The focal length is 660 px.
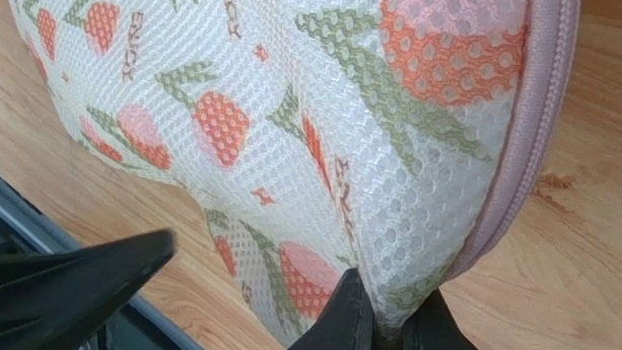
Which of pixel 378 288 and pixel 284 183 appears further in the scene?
pixel 284 183

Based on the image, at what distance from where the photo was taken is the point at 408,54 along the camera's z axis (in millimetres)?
99

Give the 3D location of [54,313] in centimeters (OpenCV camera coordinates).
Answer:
(-6.5, 3.6, 17.5)

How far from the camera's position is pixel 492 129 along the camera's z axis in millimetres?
99

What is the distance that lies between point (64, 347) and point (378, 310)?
98mm

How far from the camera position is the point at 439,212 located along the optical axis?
10.4 centimetres

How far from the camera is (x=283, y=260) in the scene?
0.556 ft

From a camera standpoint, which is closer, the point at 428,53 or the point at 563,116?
the point at 428,53

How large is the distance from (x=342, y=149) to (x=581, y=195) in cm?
11.8

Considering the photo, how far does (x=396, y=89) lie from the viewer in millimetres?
101

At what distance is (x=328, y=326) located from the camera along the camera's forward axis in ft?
0.343

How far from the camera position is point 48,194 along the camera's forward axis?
0.478 meters

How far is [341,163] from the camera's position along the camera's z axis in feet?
0.361

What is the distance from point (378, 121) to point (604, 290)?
0.136 meters

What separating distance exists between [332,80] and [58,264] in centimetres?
11.5

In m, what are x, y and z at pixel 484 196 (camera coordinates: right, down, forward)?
(0.028, 0.003, 0.103)

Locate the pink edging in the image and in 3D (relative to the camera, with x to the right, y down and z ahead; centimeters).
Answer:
(550, 72), at (3.6, -1.6, 9.6)

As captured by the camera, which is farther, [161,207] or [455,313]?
[161,207]
